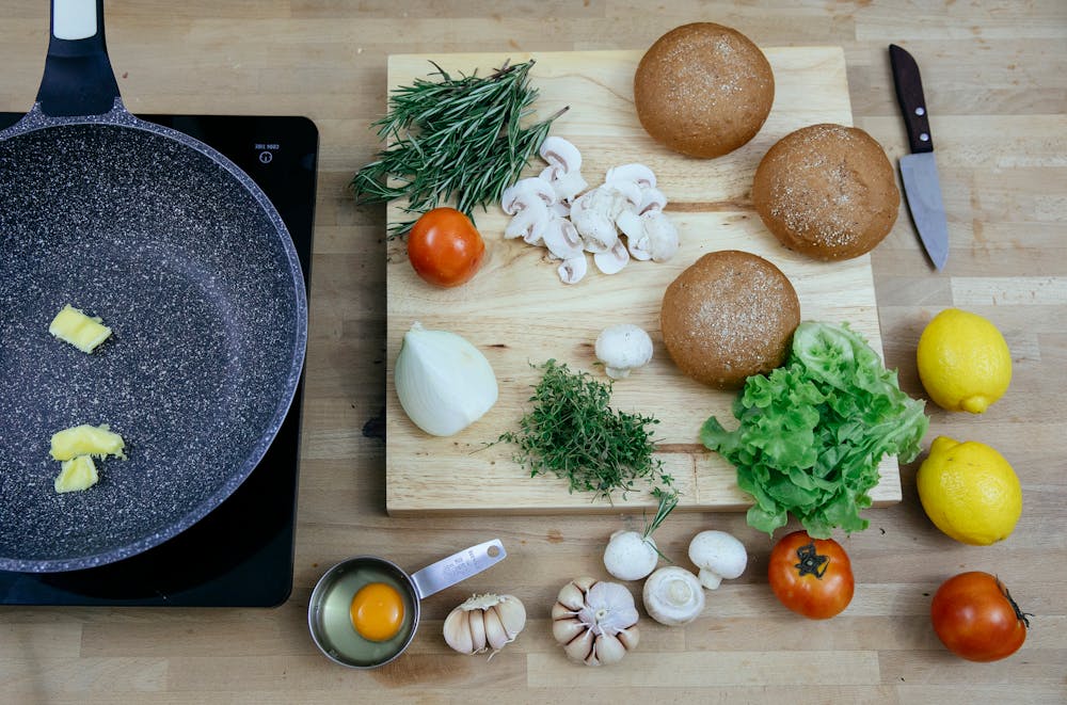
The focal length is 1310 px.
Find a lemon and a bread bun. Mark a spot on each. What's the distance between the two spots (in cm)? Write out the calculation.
Lemon: at (969, 492), depth ≈ 98.9 cm
Bread bun: at (827, 192), depth ≈ 99.8 cm
Gap across the image ≈ 25.1 cm
Depth gap = 99.8 − 98.9 = 0.9 cm
Total distance = √(gap across the image² + depth gap²) = √(25.1² + 0.9²) = 25.1 cm
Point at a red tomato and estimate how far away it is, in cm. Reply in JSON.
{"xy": [977, 618], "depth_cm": 98.1}
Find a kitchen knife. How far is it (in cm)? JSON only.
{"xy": [919, 159], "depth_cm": 110.7}
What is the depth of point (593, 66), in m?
1.082
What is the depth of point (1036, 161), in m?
1.127
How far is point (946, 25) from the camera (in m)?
1.157
